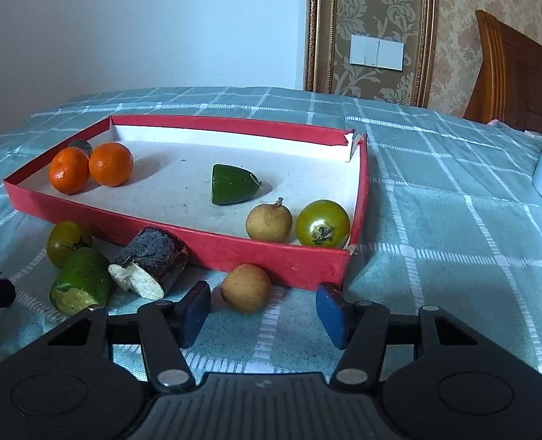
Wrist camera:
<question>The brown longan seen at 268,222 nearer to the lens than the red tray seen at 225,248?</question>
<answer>No.</answer>
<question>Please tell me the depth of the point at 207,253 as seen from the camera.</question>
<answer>0.167 meters.</answer>
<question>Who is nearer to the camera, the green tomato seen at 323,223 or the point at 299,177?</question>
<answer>The green tomato seen at 323,223.</answer>
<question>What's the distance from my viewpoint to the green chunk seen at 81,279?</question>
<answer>0.133 meters.</answer>
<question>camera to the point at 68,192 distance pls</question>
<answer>0.236 meters.</answer>
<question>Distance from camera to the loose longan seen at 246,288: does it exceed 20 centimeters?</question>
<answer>No.</answer>
